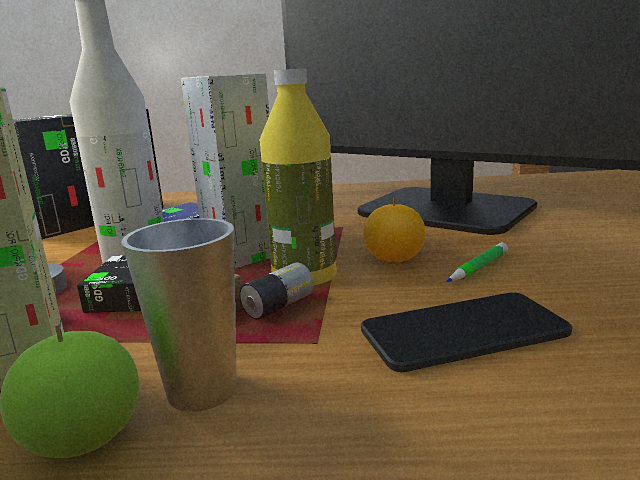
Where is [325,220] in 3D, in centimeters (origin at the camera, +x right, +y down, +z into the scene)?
(0.5, -1.9, 49.1)

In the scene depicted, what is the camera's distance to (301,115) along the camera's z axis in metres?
0.461

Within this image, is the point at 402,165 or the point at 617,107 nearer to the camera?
the point at 617,107

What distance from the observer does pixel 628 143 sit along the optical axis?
22.49 inches

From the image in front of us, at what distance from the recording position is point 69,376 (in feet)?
0.865

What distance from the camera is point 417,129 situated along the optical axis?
0.724m

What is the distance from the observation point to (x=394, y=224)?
0.518 m

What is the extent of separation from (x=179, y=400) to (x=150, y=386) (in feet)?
0.139

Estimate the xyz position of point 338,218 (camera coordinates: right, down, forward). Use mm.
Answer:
(27, -31, 729)

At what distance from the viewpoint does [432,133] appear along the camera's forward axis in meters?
0.712

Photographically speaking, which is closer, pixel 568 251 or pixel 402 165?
pixel 568 251

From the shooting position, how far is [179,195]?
0.935m

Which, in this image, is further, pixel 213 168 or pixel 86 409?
pixel 213 168

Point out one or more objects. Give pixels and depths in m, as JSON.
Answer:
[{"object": "cup", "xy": [188, 306], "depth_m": 0.293}, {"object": "bottle", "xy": [298, 181], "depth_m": 0.467}]

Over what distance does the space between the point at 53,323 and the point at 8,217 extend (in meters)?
0.086

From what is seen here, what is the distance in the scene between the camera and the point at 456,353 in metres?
0.357

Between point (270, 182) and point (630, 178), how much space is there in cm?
69.8

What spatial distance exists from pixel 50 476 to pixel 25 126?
0.542 m
